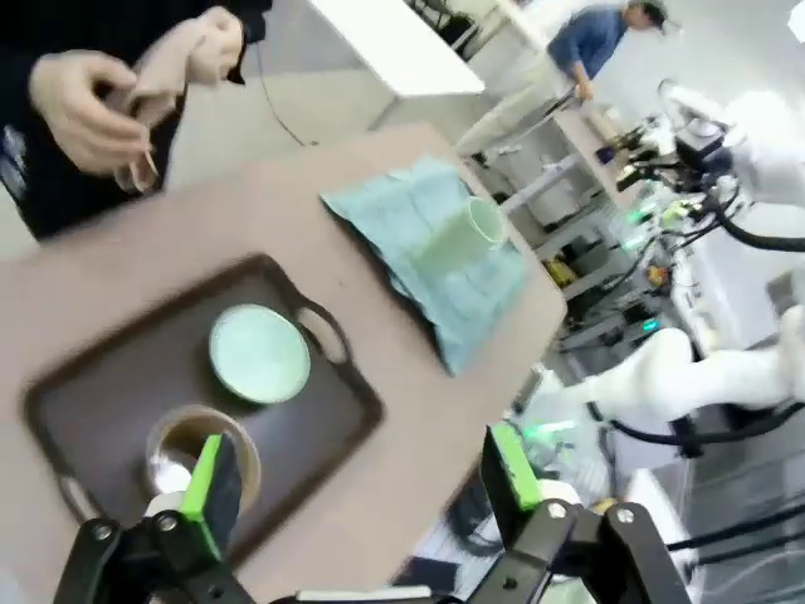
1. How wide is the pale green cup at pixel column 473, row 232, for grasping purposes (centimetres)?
approx. 8.2 centimetres
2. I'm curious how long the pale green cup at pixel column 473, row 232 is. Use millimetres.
approx. 167 millimetres
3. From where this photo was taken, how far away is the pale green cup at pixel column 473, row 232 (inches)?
approx. 27.5 inches
